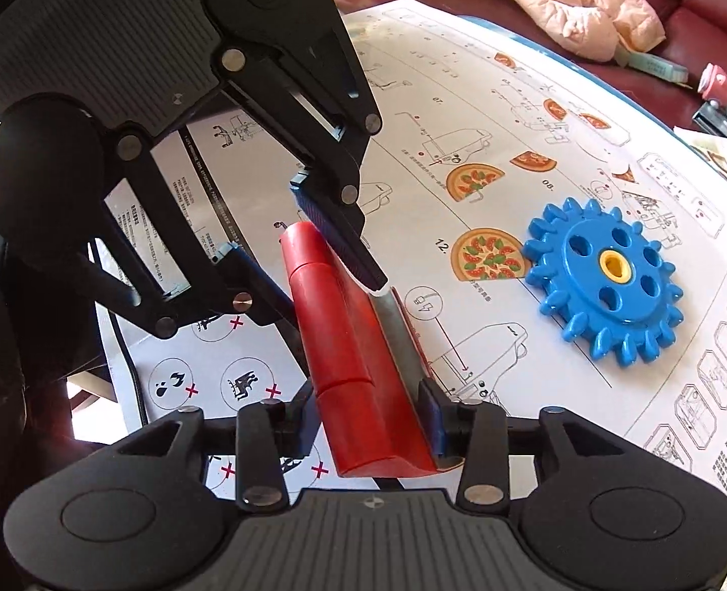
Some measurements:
Behind the spot at <472, 590>, at a greater camera distance, sits the spot at <269, 232>, by 20 centimetres.
Of the spot at <590, 111> and the spot at <269, 355>, the lower depth value goes to the spot at <269, 355>.
Of the spot at <455, 417> and the spot at <506, 340>, nearest the camera position is the spot at <455, 417>.
As the crow flies, the spot at <325, 480> to the spot at <590, 111> is 41 centimetres.
The z-distance from the camera to the spot at <325, 480> is 16 centimetres.
From the spot at <455, 417> to the spot at <506, 340> it is 11 centimetres.
The Euclidean distance from the spot at <269, 232> to the spot at <472, 590> measures 23 centimetres.
